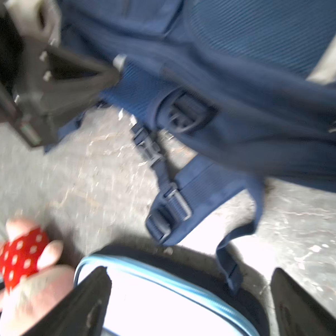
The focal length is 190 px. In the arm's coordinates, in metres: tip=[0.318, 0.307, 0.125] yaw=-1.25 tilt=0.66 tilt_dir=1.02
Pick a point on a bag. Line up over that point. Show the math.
Bag: pixel (281, 101)
Going straight down, the gripper lands at: (237, 221)
Offset right in the picture ~ 0.043 m
Offset up in the picture ~ 0.088 m
Picture right, in the arm's axes = (cos(yaw), sin(yaw)) = (cos(-1.25), sin(-1.25)) = (0.315, -0.949)
Picture up, in the arm's axes = (-sin(yaw), cos(yaw)) = (0.949, 0.315)
Move = offset right * picture right + offset up * picture up = 0.043 * (0.315, -0.949) + 0.088 * (0.949, 0.315) = (0.097, -0.013) m
Target = tip + move = (0.318, 0.307) + (0.097, -0.013) = (0.415, 0.294) m
Distance to move = sqrt(0.097**2 + (-0.013)**2) = 0.098 m
Already lined up (within 0.02 m)? 0.098 >= 0.02, so no
